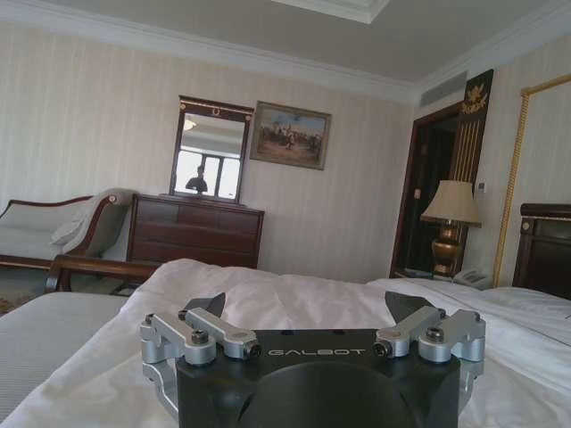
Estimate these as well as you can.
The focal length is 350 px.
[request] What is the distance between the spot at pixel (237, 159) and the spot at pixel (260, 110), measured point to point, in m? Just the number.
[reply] 0.57
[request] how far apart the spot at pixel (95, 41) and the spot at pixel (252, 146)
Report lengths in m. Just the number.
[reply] 1.79
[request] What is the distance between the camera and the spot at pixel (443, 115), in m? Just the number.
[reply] 3.38
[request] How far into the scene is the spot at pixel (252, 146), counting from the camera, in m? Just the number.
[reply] 3.68
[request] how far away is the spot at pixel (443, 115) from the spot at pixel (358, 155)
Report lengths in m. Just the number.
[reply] 0.94
